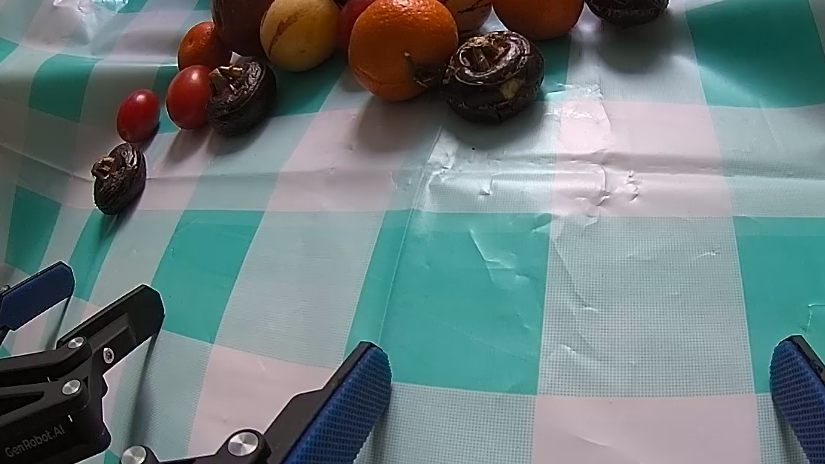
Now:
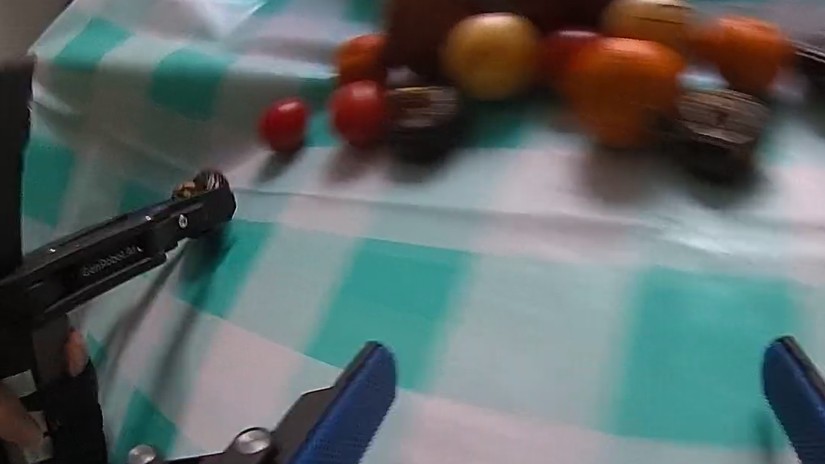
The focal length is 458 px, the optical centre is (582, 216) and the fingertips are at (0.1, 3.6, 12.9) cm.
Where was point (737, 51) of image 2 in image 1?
out of view
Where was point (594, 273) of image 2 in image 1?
[348, 220]
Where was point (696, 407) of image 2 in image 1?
[432, 350]
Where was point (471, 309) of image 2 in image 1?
[249, 264]
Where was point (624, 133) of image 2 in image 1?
[399, 85]
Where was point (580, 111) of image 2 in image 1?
[359, 69]
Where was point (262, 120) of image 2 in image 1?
[118, 114]
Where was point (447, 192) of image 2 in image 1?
[250, 160]
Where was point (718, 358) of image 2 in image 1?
[454, 298]
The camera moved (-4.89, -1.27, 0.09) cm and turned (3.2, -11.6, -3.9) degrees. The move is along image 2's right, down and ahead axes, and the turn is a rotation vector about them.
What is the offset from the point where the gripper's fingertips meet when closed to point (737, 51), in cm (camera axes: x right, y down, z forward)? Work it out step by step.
In image 1: out of view, so can't triangulate
Estimated depth ~ 17.7 cm
Right of the camera ~ 6.6 cm
Down from the camera ~ -7.0 cm
From the fingertips = (right, down, depth) - fingertips = (6.6, -7.0, 17.7) - (0.1, 3.6, 12.9) = (6.5, -10.6, 4.8) cm
Is that point where the fingertips would close? no
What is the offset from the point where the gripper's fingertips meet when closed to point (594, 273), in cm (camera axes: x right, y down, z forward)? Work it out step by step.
In image 1: (348, 220)
Lens distortion: too large to triangulate
Estimated depth ~ 14.4 cm
Right of the camera = (x - centre x) * depth / focal length = (594 - 582) * 14.4 / 458 = 0.4 cm
Down from the camera = (y - centre y) * depth / focal length = (273 - 216) * 14.4 / 458 = 1.8 cm
From the fingertips = (right, down, depth) - fingertips = (0.4, 1.8, 14.4) - (0.1, 3.6, 12.9) = (0.3, -1.8, 1.5) cm
Is that point where the fingertips would close? no
